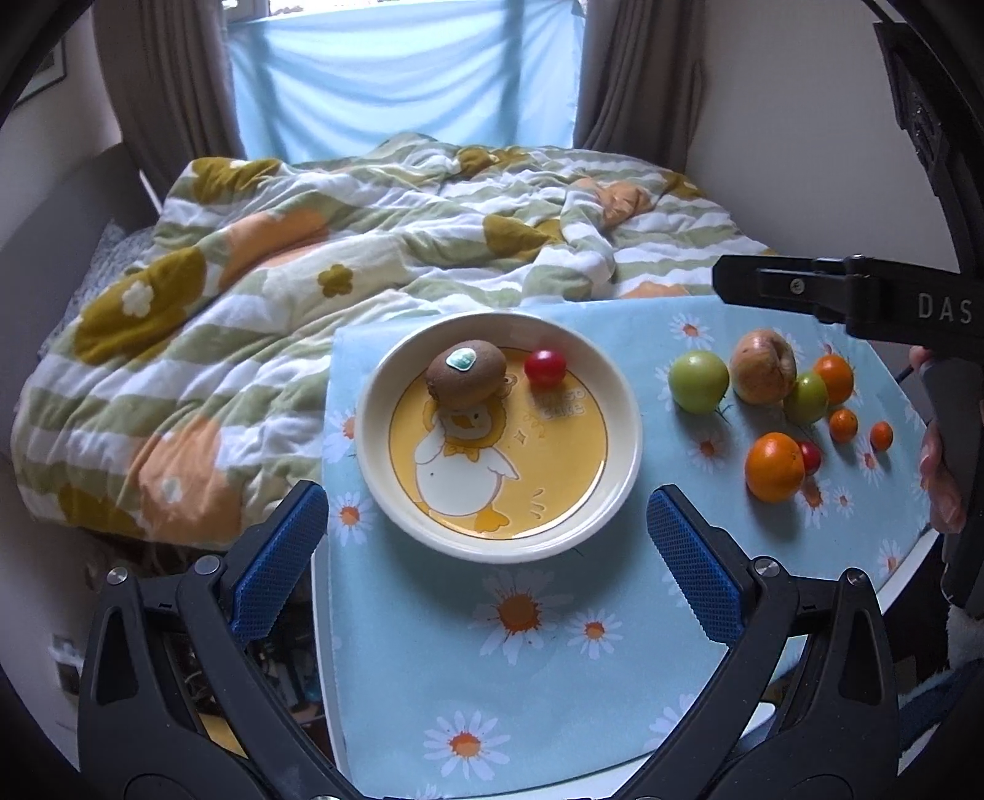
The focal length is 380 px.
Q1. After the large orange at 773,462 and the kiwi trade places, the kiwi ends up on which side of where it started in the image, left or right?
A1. right

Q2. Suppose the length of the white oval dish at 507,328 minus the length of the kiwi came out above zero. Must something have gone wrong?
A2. no

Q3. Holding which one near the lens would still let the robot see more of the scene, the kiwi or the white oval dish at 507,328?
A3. the kiwi

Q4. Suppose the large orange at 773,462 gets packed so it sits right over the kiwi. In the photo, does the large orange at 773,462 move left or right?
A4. left

